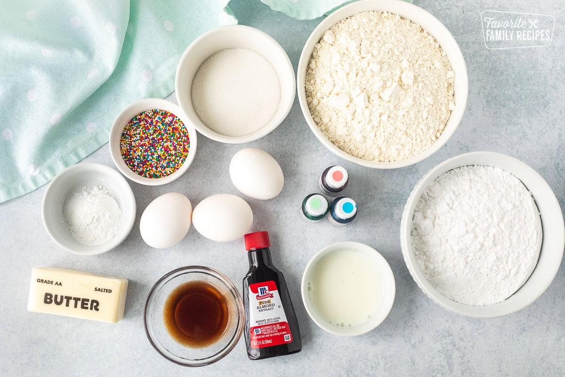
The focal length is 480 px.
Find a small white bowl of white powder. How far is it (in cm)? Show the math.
Location: (235, 84)
Endpoints: (177, 68), (293, 101)
Apparent size = √((293 − 177)² + (101 − 68)²) = 121 px
True size ≈ 10.6 cm
Distance from the camera = focal length × true size ÷ apparent size = 480 × 10.6 ÷ 121 = 42.0 cm
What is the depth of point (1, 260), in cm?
44.4
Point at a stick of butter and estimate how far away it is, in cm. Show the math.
Location: (77, 294)
Endpoints: (30, 288), (125, 300)
Apparent size = √((125 − 30)² + (300 − 288)²) = 96 px
True size ≈ 8.4 cm
Distance from the camera = focal length × true size ÷ apparent size = 480 × 8.4 ÷ 96 = 42.0 cm
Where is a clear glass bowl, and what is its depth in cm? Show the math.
Location: (164, 334)
Endpoints: (147, 336), (240, 296)
Apparent size = √((240 − 147)² + (336 − 296)²) = 101 px
True size ≈ 9.0 cm
Distance from the camera = focal length × true size ÷ apparent size = 480 × 9.0 ÷ 101 = 42.8 cm
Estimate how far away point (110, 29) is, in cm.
41.5
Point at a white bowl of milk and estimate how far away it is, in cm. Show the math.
Location: (348, 288)
Endpoints: (348, 241), (348, 336)
Apparent size = 336 − 241 = 95 px
True size ≈ 8.4 cm
Distance from the camera = focal length × true size ÷ apparent size = 480 × 8.4 ÷ 95 = 42.4 cm
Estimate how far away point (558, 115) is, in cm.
46.0
